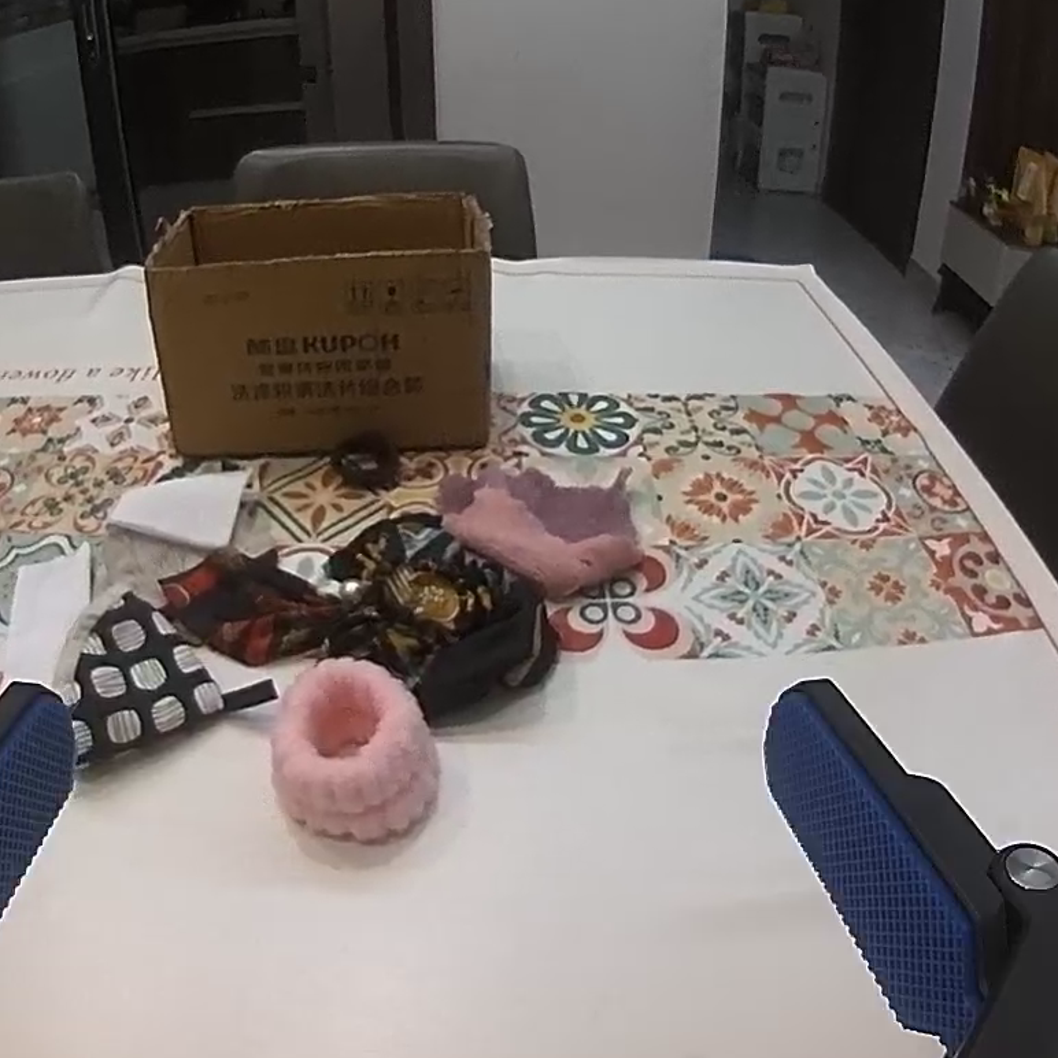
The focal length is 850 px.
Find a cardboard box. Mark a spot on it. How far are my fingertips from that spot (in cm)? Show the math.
Where the fingertips would meet: pixel (425, 675), depth: about 12.9 cm
Cardboard box: pixel (303, 322), depth: about 55.4 cm
Forward = object depth - fingertip depth = 55.4 - 12.9 = 42.5 cm
Right of the fingertips: about -7.7 cm
Down from the fingertips: about -11.6 cm
Straight-line distance = sqrt(forward^2 + right^2 + down^2) = sqrt(42.5^2 + (-7.7)^2 + (-11.6)^2) = 44.7 cm
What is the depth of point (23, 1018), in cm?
27.0
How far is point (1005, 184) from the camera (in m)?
2.225
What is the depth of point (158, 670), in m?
0.411
